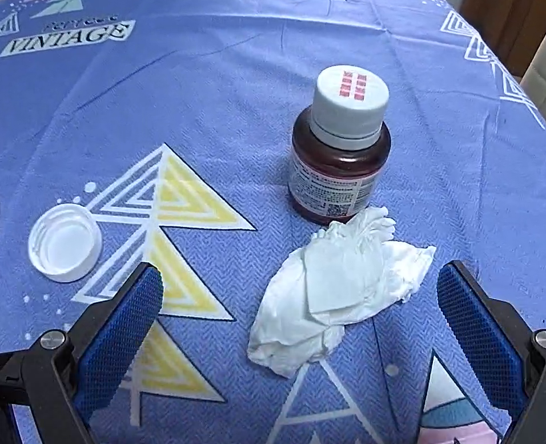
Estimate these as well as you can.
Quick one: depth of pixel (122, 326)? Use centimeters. 8.9 cm.
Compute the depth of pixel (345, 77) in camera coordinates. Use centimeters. 12.9 cm.
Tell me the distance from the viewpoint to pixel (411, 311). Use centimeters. 14.9 cm.
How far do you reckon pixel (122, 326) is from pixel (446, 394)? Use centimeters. 13.0 cm.
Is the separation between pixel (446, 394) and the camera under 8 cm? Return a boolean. False
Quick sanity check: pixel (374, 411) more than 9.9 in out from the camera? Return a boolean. False
